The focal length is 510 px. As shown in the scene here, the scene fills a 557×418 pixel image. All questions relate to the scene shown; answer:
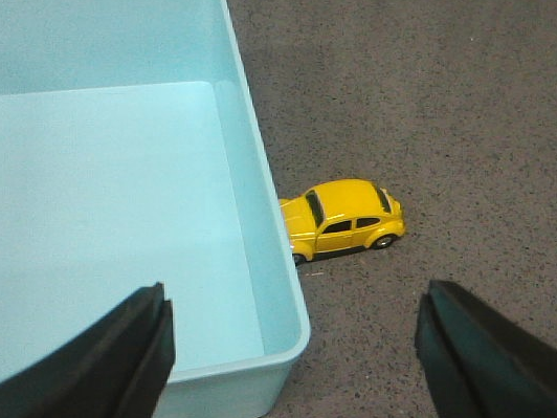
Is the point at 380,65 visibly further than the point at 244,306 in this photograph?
Yes

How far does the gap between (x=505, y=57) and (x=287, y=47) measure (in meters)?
0.224

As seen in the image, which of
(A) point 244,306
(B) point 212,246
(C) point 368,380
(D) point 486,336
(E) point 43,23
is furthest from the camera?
(E) point 43,23

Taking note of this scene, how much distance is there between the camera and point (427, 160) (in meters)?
0.424

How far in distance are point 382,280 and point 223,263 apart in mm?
110

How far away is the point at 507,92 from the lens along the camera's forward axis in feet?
1.591

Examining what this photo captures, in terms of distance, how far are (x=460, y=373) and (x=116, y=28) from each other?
0.394m

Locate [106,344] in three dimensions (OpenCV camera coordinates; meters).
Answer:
(-0.028, 0.022, 0.086)

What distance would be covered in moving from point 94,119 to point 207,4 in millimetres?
132

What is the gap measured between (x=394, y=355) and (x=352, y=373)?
0.097 ft

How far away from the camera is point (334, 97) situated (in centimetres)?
46.8

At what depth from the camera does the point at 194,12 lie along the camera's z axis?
16.22 inches

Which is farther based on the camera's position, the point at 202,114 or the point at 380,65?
the point at 380,65

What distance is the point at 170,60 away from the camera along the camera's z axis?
1.452 ft

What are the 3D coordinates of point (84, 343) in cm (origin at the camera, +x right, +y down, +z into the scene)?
(-3.2, 2.2, 8.6)

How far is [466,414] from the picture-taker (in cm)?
9.2

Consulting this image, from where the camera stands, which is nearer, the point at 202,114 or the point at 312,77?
the point at 202,114

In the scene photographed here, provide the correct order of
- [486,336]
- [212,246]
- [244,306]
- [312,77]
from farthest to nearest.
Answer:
[312,77], [212,246], [244,306], [486,336]

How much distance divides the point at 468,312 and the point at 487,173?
0.357 m

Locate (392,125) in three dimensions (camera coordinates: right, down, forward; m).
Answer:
(0.100, -0.074, 0.449)

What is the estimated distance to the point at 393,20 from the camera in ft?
1.809

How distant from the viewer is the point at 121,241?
1.178 ft

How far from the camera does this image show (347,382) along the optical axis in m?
0.308
